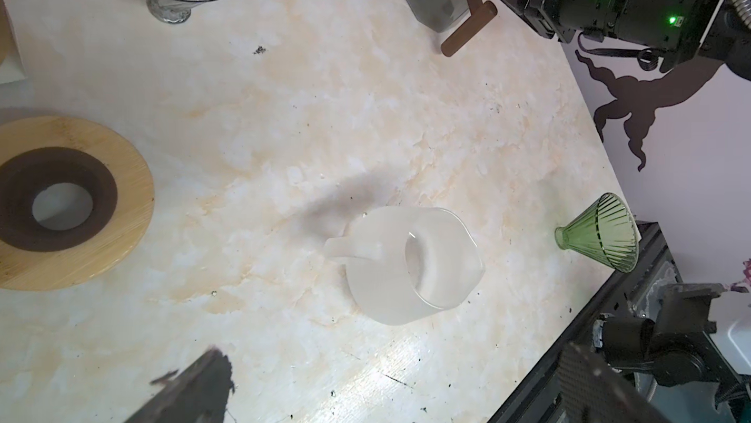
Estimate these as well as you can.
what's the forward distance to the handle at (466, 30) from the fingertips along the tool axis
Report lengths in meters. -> about 0.393 m
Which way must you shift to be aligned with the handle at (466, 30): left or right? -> right
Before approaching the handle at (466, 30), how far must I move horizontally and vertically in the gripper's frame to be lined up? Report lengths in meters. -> 0.095 m to the right, then 0.037 m up
